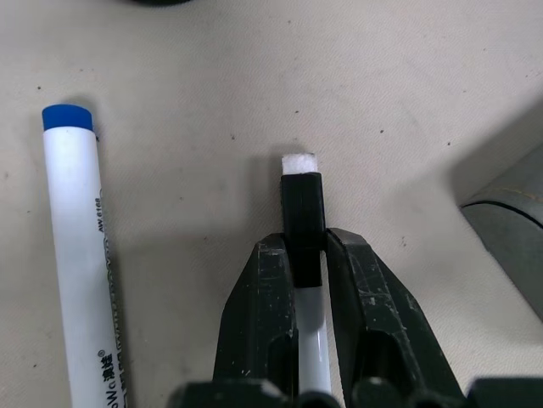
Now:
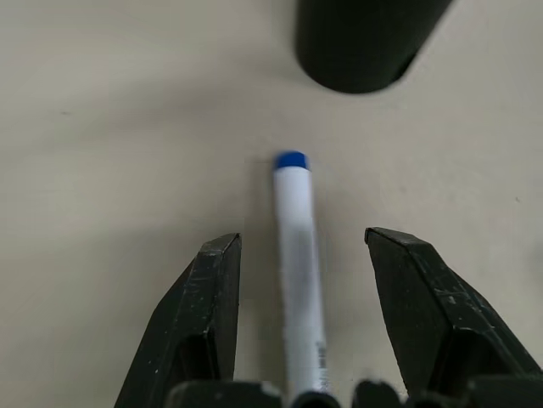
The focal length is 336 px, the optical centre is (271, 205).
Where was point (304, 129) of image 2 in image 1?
[111, 88]
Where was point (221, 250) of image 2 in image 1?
on the gripper
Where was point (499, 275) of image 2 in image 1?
hidden
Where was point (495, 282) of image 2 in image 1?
hidden
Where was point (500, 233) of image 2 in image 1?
[358, 193]
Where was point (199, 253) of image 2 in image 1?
on the gripper
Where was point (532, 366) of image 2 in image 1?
on the gripper
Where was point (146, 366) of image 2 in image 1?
on the gripper
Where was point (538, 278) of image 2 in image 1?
[397, 242]
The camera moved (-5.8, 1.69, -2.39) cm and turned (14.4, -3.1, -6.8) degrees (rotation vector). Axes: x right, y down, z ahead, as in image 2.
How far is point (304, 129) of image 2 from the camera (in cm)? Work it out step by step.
Same point in image 1: (111, 88)
Lens distortion: small
With the camera's turn undone = (111, 88) rotated by (-14.4, 3.1, 6.8) degrees = (150, 163)
Shift in x = 150 - 304 = -154 px
Pixels from centre = 150 - 271 = -121 px
Depth = (focal length * move right - pixels from centre * move ahead) / shift = (336 * (-5.8) - (-121) * (-2.39)) / (-154) = (-1948.8 - 289.19) / (-154) = -2237.99 / (-154) = 14.5 cm
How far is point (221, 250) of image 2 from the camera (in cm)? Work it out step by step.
Same point in image 1: it moves with the camera, so can't triangulate
Estimated depth ≈ 8.2 cm
